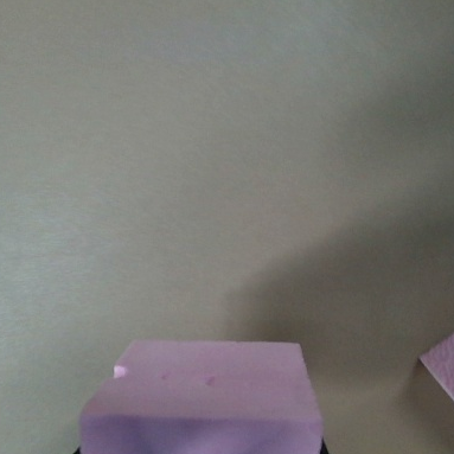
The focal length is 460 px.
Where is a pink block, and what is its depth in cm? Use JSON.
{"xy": [203, 432], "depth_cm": 11.7}
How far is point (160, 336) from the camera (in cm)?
23.9
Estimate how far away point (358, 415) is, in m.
0.240
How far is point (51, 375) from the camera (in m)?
0.248
